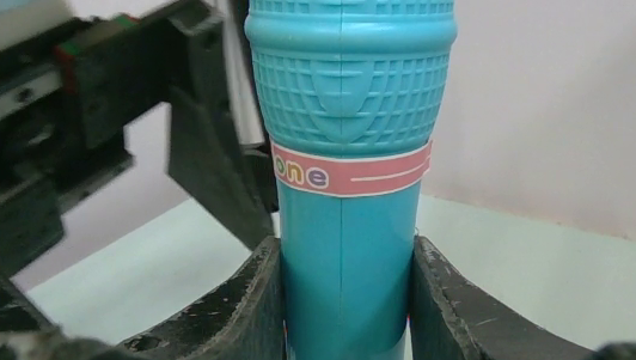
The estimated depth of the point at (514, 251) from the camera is 65.3 centimeters.
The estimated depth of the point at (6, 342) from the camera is 3.5 centimeters.
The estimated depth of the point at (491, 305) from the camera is 9.2 centimeters.
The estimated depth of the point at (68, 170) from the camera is 22.4 centimeters.
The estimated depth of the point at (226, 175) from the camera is 23.3 centimeters.
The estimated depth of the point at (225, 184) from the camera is 23.8 centimeters.
